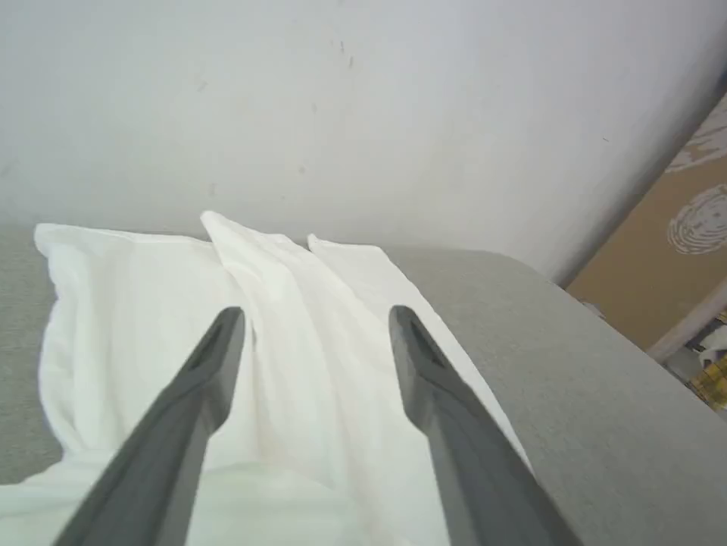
Comparing the point at (59, 174) with the point at (566, 437), the nearer to the camera is the point at (566, 437).
The camera sees the point at (137, 64) at a depth of 15 inches.
The distance from the camera to the point at (275, 313) is 12 inches.
In terms of distance to the camera, between the point at (313, 203) and the point at (489, 527) the larger belongs to the point at (313, 203).
The point at (717, 473) sits 13 inches from the camera.
Between the point at (59, 174) and the point at (566, 437), the distance is 23 inches.
Measured in 3D, the distance from the point at (275, 313) to the point at (489, 527) is 10 inches.
